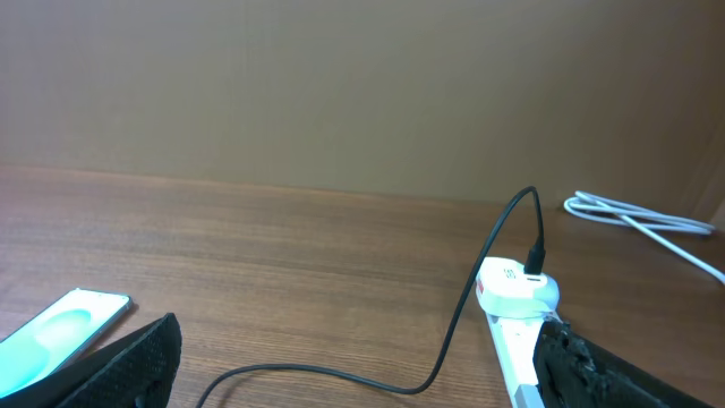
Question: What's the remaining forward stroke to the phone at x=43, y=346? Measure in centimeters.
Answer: 15.2 centimeters in the pointing direction.

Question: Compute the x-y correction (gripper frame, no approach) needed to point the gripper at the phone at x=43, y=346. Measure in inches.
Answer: The gripper should go 10.4 inches left and 6.4 inches down.

